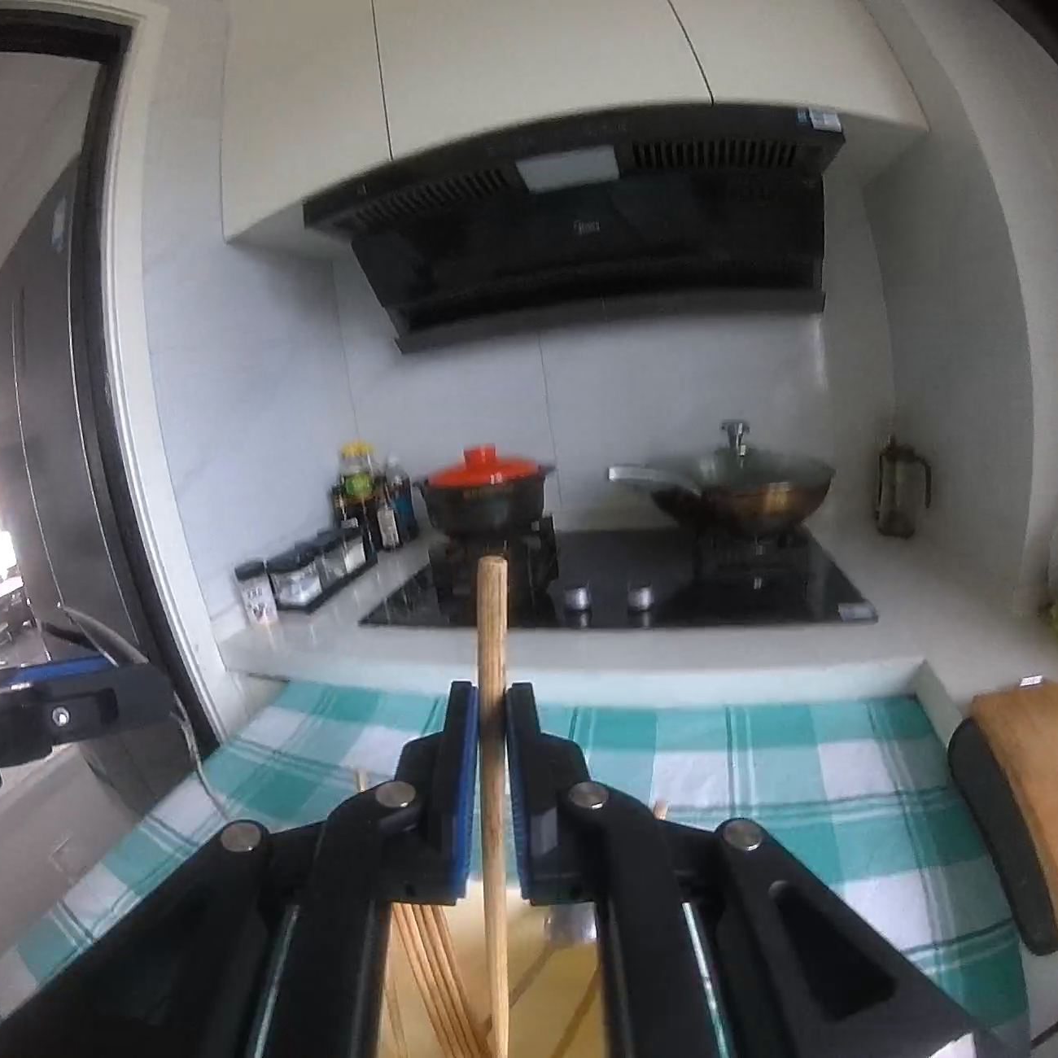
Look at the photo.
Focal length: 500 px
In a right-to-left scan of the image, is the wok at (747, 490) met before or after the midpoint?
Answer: Before.
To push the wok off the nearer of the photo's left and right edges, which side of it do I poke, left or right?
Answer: Left.
